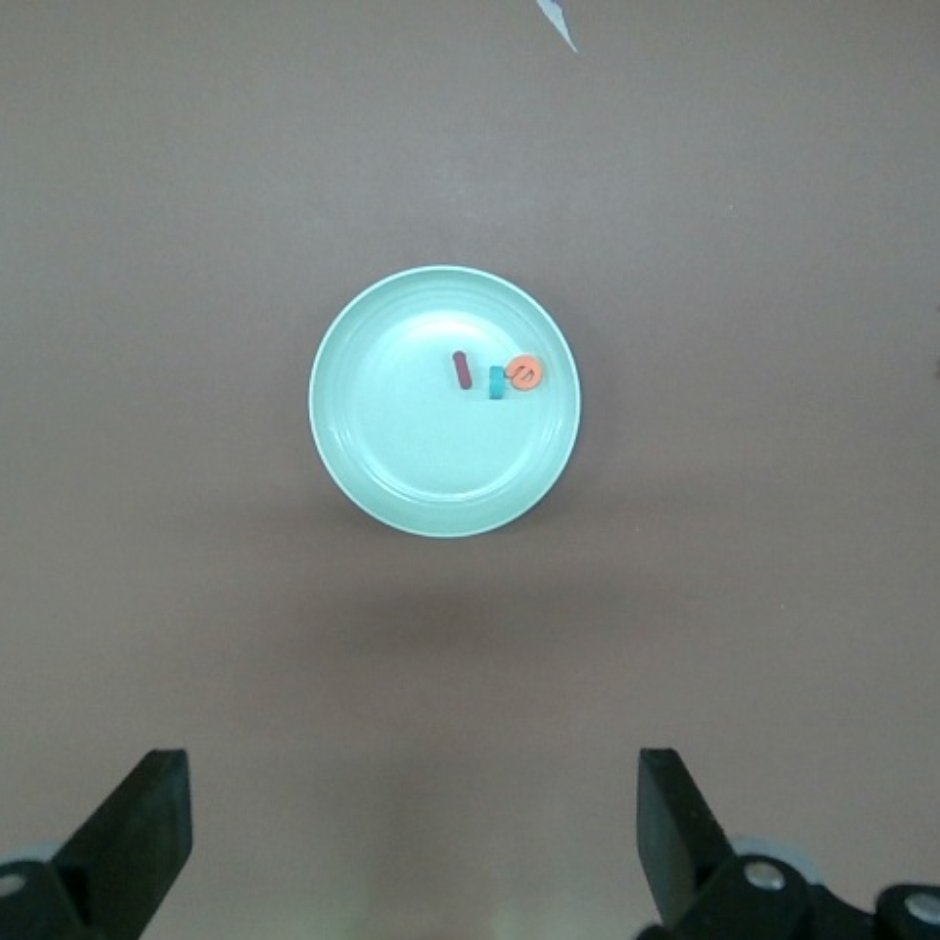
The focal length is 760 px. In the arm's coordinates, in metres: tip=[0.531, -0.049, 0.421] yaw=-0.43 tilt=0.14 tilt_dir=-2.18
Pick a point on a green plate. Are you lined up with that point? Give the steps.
Green plate: at (447, 461)
Where the gripper would land: (464, 437)
Offset right in the image ~ -0.012 m
Offset up in the image ~ -0.019 m
Image right, in the arm's axes = (cos(yaw), sin(yaw)) = (cos(-0.43), sin(-0.43)) = (0.909, -0.417)
Image up, in the arm's axes = (-sin(yaw), cos(yaw)) = (0.417, 0.909)
Move = offset right * image right + offset up * image up = -0.012 * (0.909, -0.417) + (-0.019) * (0.417, 0.909) = (-0.019, -0.012) m
New position = tip + move = (0.531, -0.049) + (-0.019, -0.012) = (0.512, -0.061) m
Distance to move = sqrt((-0.019)**2 + (-0.012)**2) = 0.022 m
Lined up (within 0.02 m)? 0.022 >= 0.02, so no
